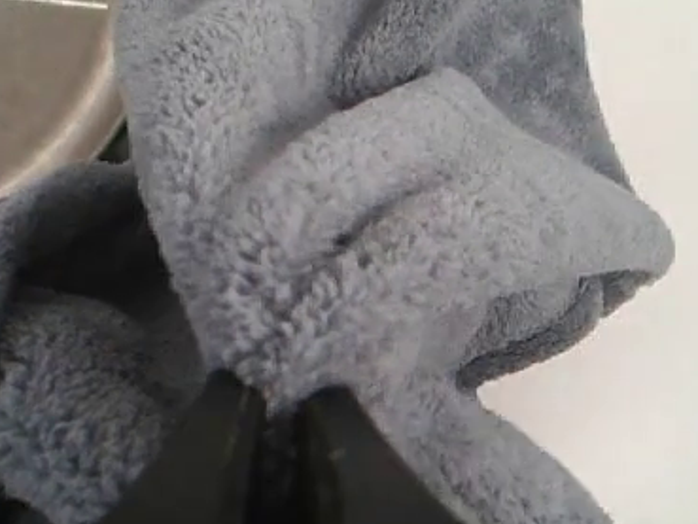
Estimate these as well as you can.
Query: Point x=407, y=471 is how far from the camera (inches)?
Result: Point x=407, y=471 sits about 3.6 in away.
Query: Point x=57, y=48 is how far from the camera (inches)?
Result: Point x=57, y=48 sits about 14.5 in away.
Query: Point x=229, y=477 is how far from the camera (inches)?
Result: Point x=229, y=477 sits about 3.5 in away.
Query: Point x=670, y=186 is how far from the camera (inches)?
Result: Point x=670, y=186 sits about 16.5 in away.
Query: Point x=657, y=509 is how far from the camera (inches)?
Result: Point x=657, y=509 sits about 15.5 in away.
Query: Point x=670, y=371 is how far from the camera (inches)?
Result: Point x=670, y=371 sits about 15.9 in away.
